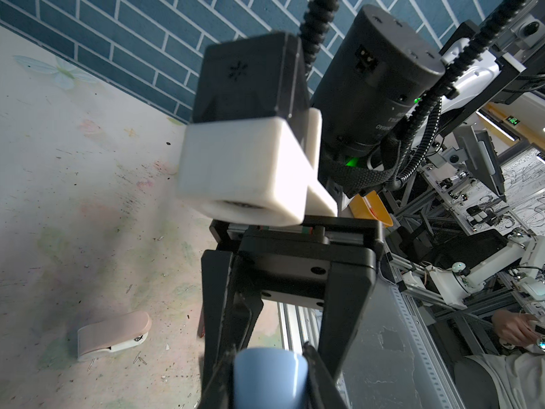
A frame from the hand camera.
What distance separates point (36,81) from the camera? (Unit: mm) A rough figure will do. Leave out the unit.
394

From where the camera sits, does point (60,194) lie nearer than point (164,156)? Reply YES or NO.
YES

Depth to point (368,93), please. (Unit: mm) A rough figure will do. Leave out the unit.
125

Quick sanity check: point (216,327) more than 70 mm out from the camera? Reply YES or NO.
YES

Measure how much further back point (361,262) is relative to point (292,392). (Unit: mm) A rough figure will do. Leave out the unit.
42

